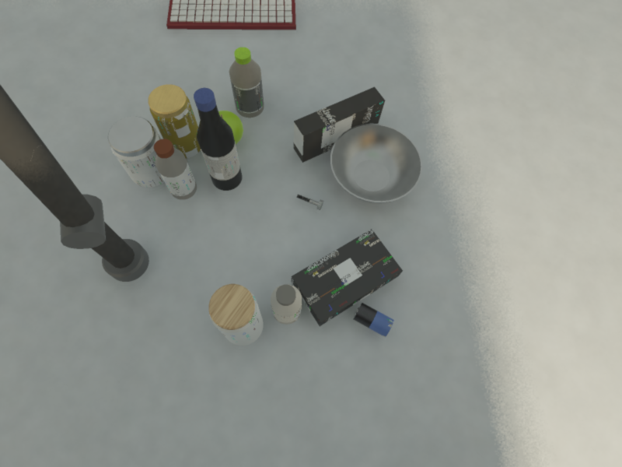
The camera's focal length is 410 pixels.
(1) Which is nearer in depth, the bottle at [217, 142] or the spot at pixel [87, 72]?
Solution: The bottle at [217, 142], by the look of it.
(2) Which is nearer in depth, the spot at pixel [578, 50] or the jar at [175, 118]?
Solution: The jar at [175, 118], by the look of it.
(3) Which is nearer in depth, the spot at pixel [389, 203] or the spot at pixel [108, 268]?
Solution: The spot at pixel [108, 268], by the look of it.
